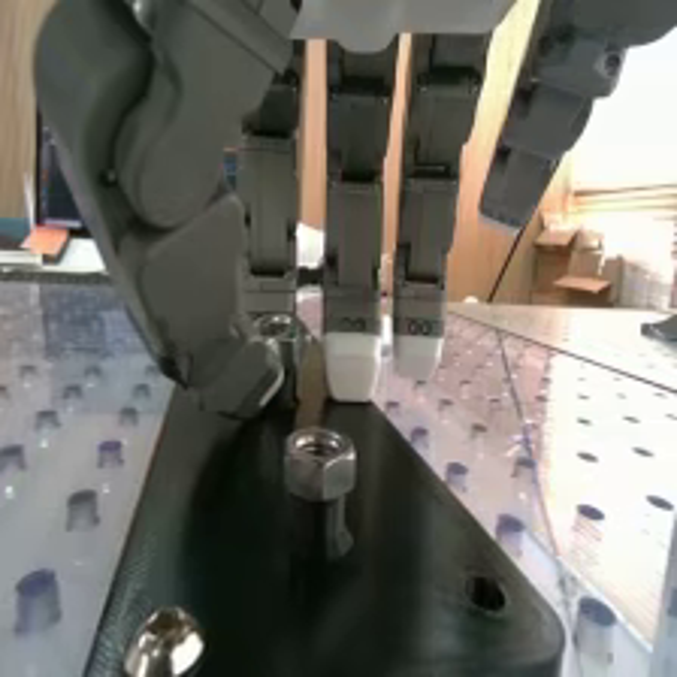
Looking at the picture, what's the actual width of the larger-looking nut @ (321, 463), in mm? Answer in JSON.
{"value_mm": 12}
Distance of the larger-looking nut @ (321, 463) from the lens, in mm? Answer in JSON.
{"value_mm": 71}
